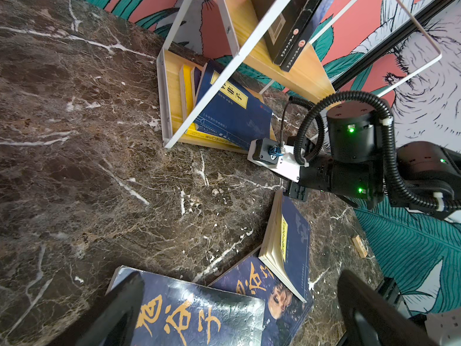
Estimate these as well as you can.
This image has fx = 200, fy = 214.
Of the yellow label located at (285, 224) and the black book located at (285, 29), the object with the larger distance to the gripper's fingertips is the yellow label.
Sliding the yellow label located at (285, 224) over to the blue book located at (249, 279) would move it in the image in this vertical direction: down.
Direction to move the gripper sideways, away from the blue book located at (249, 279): left.
